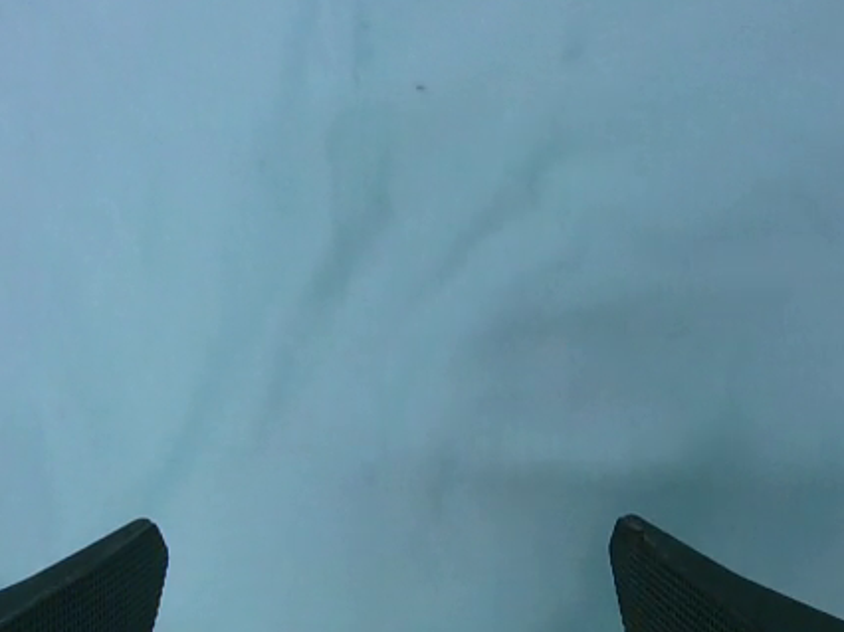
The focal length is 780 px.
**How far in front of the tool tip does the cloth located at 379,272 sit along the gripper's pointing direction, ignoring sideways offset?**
4.1 inches.

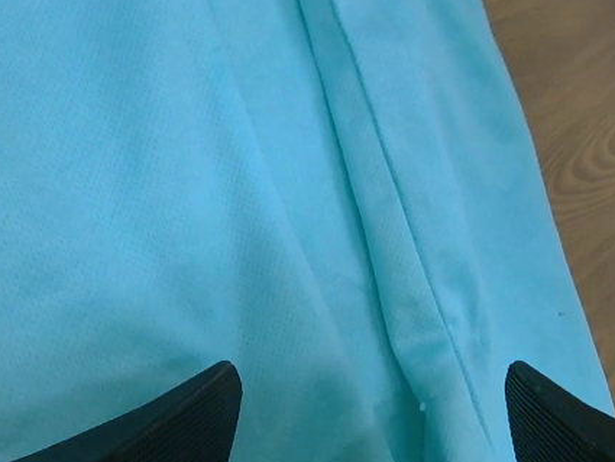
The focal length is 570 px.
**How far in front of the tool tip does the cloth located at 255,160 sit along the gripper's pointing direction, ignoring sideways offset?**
2.4 inches.

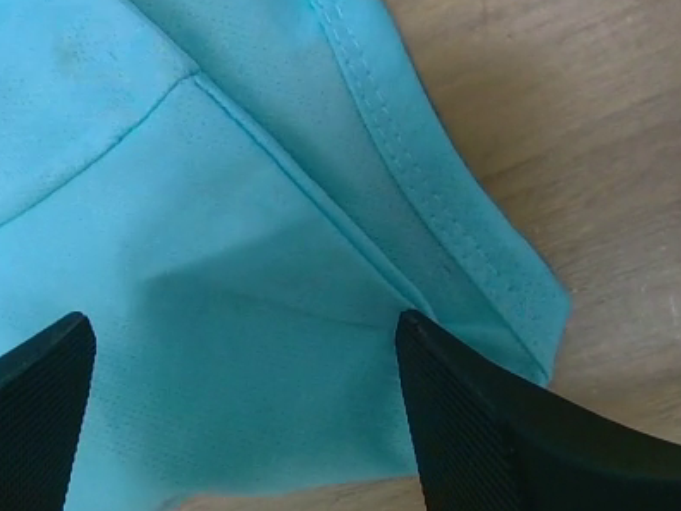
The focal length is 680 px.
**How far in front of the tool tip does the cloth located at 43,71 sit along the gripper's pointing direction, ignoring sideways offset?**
2.3 inches.

